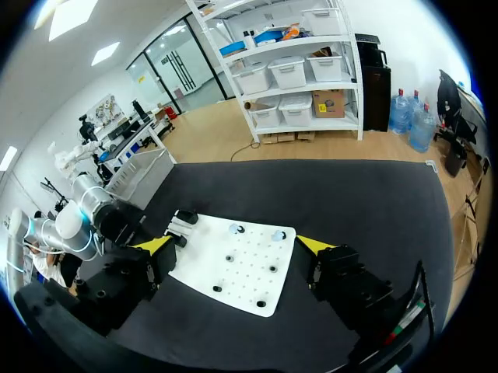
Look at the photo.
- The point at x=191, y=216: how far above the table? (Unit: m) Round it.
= 0.03
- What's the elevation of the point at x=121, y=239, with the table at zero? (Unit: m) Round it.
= 0.10
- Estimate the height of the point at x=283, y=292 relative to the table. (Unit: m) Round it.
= 0.00
